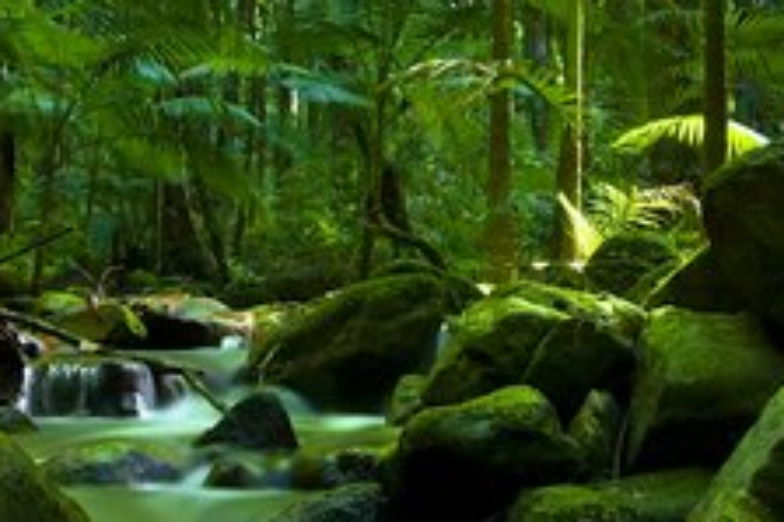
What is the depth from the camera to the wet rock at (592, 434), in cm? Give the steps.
Opposite edges: (600, 390), (589, 478)
True size across the view ≈ 31.3 cm
Size in pixels = √((600 − 589)² + (478 − 390)²) = 89 px
Focal length ≈ 1290 px
Distance = focal length × true size / size in pixels = 1290 × 31.3 / 89 = 453.7 cm
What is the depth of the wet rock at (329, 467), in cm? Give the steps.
Opposite edges: (286, 474), (384, 465)
True size across the view ≈ 39.1 cm
Size in pixels = √((384 − 286)² + (474 − 465)²) = 98 px
Distance = focal length × true size / size in pixels = 1290 × 39.1 / 98 = 514.7 cm
